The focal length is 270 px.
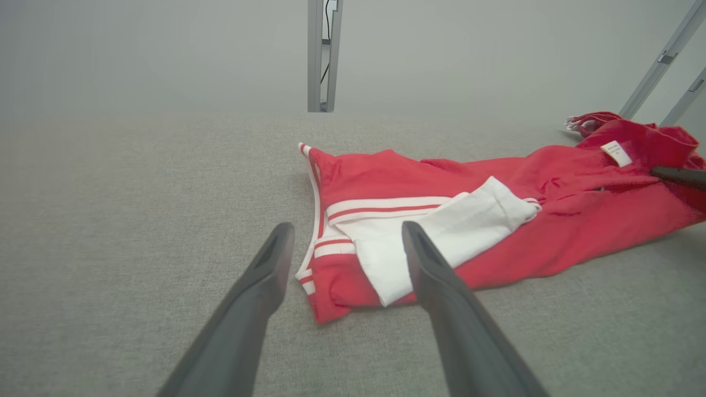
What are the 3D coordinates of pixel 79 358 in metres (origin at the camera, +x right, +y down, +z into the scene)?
(-0.142, 0.077, 0.131)

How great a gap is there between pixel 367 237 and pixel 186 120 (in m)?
0.317

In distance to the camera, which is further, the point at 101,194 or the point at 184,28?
the point at 184,28

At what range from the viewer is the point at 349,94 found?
0.695 m

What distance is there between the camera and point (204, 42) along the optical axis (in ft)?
1.824

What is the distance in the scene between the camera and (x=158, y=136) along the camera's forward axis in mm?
303

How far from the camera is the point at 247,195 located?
23.0 centimetres

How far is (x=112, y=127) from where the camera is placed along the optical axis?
0.316 metres

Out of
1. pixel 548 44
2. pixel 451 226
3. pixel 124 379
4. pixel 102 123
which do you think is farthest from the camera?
pixel 548 44

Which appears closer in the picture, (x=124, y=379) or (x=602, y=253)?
(x=124, y=379)

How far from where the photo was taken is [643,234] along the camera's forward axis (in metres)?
0.231

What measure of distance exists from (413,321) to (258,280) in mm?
122

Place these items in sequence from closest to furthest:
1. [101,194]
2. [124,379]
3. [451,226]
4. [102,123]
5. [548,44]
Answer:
[124,379] → [451,226] → [101,194] → [102,123] → [548,44]

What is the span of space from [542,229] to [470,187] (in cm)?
6.1

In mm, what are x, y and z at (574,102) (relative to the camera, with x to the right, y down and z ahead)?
(679, -333, 809)

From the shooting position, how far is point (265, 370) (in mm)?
139

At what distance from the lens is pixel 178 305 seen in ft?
0.513

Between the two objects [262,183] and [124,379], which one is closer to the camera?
[124,379]

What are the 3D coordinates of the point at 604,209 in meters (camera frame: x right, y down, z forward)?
(0.224, 0.000, 0.234)

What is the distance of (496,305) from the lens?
181mm

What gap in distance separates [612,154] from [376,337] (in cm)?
33.4

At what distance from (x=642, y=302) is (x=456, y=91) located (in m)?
0.669

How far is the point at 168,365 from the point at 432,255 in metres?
0.146
